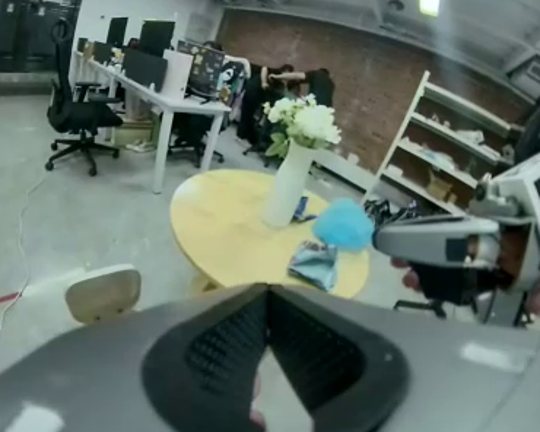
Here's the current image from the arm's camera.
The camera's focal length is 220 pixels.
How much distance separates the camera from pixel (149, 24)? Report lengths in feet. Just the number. 4.1
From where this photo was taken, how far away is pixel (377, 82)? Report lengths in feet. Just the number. 9.5
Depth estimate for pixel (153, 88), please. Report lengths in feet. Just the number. 4.2
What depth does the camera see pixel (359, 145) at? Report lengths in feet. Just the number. 11.0
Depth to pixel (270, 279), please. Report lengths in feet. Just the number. 1.5
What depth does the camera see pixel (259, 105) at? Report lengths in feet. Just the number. 9.6
